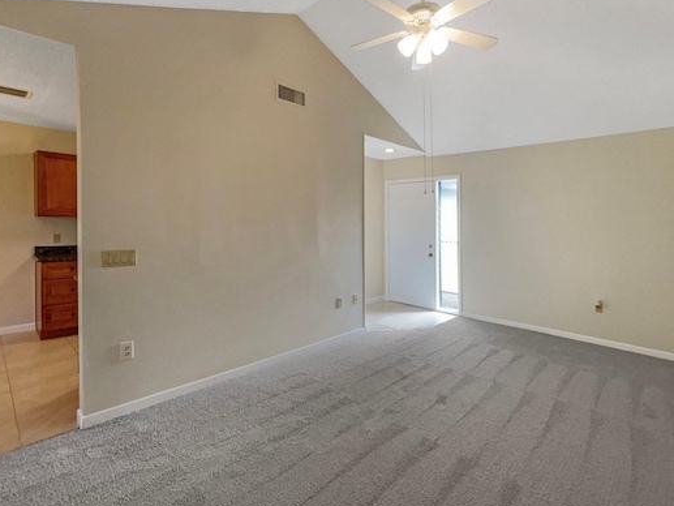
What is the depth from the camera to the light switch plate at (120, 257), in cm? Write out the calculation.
Edges: (100, 259), (136, 257)
Real size across the line of sight ≈ 25.9 cm
Size in the image = √((136 − 100)² + (259 − 257)²) = 36 px
Focal length ≈ 350 px
Depth = focal length × real size ÷ size in the image = 350 × 25.9 ÷ 36 = 251.8 cm
